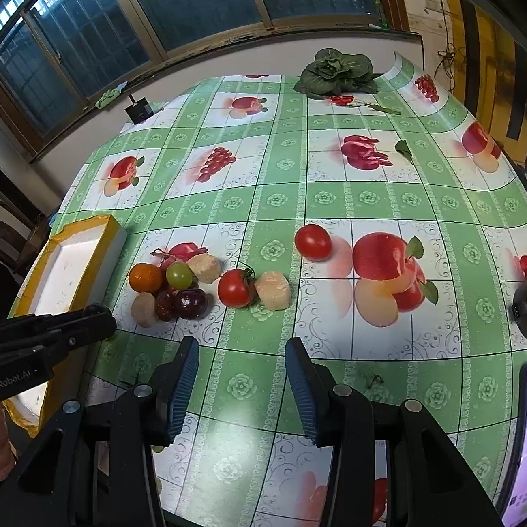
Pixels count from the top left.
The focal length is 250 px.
A cursor meant for the green fruit at (178, 273) was placed on the red tomato at (313, 244) by mistake. Which direction, as seen in this photo, corrects it: left or right? Answer: left
If the green fruit at (178, 273) and the red tomato at (313, 244) were swept leftward together in the camera's view, which of the green fruit at (178, 273) or the red tomato at (313, 244) would be at the back, liable to be bumped from behind? Answer: the red tomato
